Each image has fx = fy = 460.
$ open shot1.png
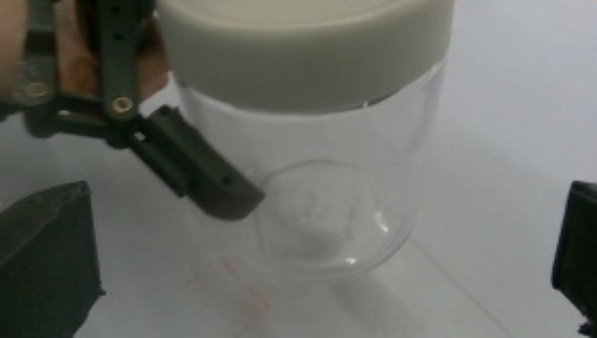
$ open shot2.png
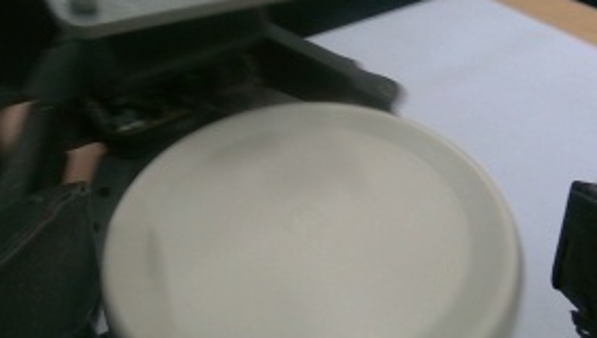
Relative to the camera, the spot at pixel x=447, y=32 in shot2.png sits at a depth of fifty centimetres.
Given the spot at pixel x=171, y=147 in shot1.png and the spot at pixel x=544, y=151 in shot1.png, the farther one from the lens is the spot at pixel x=544, y=151 in shot1.png.
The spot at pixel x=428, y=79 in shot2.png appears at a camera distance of forty-four centimetres.
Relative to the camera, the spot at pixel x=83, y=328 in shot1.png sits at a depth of twenty-four centimetres.
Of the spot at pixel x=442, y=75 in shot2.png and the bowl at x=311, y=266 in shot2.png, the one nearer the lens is the bowl at x=311, y=266 in shot2.png.
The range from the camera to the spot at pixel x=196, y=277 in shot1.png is twenty-five centimetres.
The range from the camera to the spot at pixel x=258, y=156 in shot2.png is nine centimetres.
